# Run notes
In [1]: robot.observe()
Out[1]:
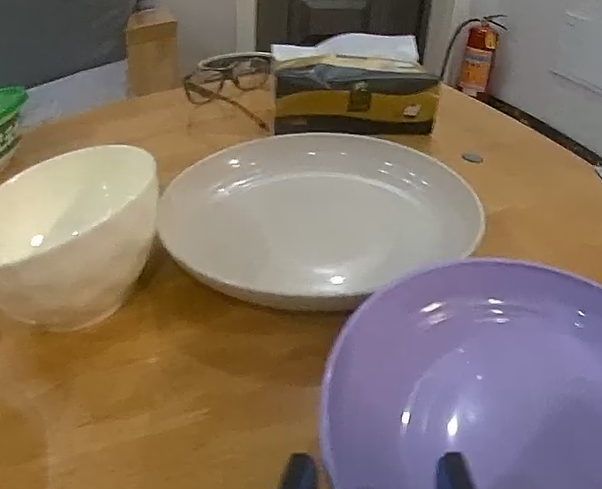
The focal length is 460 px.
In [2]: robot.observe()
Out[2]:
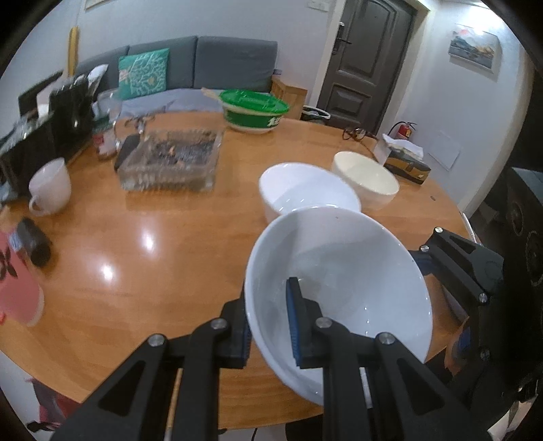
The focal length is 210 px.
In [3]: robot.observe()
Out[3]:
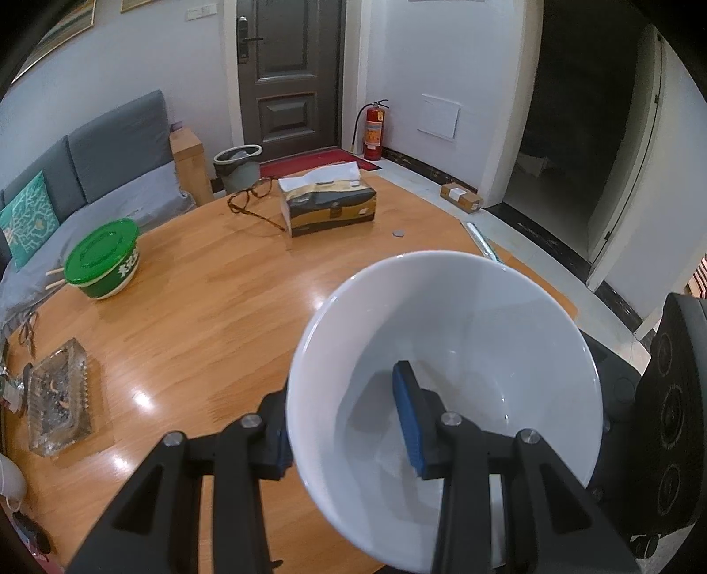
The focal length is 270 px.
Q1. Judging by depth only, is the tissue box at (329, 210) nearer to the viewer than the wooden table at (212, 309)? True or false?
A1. false

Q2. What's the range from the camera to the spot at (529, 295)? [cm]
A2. 11.3

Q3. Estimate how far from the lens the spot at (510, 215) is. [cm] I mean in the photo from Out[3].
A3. 155.1

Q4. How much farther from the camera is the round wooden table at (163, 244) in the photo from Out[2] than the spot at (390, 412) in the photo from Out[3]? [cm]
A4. 9.2

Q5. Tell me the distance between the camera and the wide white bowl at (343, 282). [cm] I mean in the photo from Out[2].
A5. 15.0

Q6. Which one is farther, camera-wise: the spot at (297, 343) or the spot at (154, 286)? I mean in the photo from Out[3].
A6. spot at (154, 286)

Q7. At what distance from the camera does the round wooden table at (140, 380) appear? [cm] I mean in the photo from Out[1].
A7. 20.2

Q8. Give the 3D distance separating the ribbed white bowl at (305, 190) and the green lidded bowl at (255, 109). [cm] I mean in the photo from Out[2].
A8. 25.3

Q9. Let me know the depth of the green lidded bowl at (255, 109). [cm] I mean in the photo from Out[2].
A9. 39.7

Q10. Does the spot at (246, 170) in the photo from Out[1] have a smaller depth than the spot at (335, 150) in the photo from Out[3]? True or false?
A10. true

